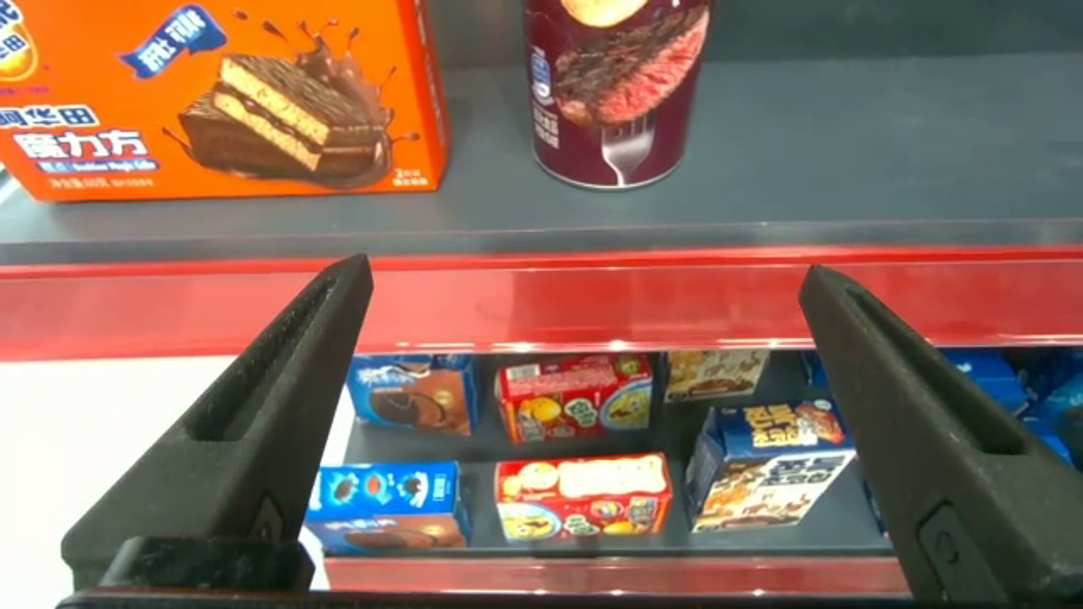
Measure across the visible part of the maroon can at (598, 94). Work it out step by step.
Physical span ≈ 6.0 cm
Edges: (532, 94), (692, 94)
Apparent span = 692 − 532 = 160 px
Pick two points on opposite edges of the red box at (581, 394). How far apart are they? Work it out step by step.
Physical span ≈ 14.9 cm
Edges: (500, 403), (650, 388)
Apparent span = √((650 − 500)² + (403 − 388)²) = 151 px
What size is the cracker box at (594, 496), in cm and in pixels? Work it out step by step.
Physical span ≈ 14.9 cm
Edges: (497, 502), (671, 492)
Apparent span = √((671 − 497)² + (502 − 492)²) = 174 px
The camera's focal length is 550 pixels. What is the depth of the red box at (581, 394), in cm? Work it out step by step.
Distance from the camera = focal length × physical span ÷ apparent span = 550 × 14.9 ÷ 151 = 54.3 cm
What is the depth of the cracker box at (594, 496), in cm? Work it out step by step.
Distance from the camera = focal length × physical span ÷ apparent span = 550 × 14.9 ÷ 174 = 47.1 cm
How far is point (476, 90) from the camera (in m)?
0.275
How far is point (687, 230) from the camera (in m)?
0.211
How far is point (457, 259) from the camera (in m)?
0.211
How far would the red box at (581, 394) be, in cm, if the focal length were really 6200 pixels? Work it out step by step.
Distance from the camera = focal length × physical span ÷ apparent span = 6200 × 14.9 ÷ 151 = 611.8 cm
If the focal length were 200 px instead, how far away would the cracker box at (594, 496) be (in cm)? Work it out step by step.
Distance from the camera = focal length × physical span ÷ apparent span = 200 × 14.9 ÷ 174 = 17.1 cm
